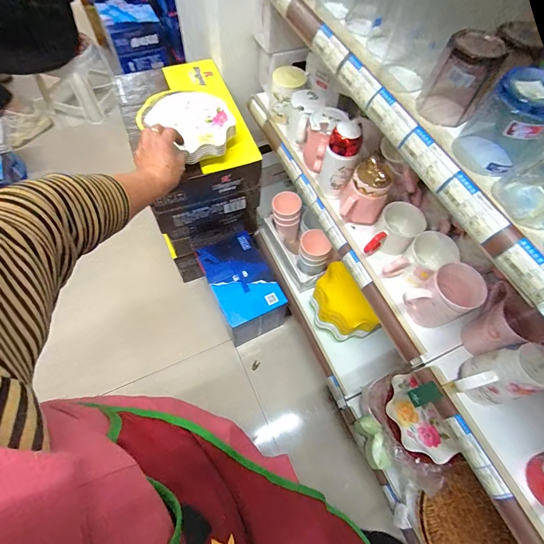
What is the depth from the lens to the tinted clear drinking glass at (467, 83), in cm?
38.6
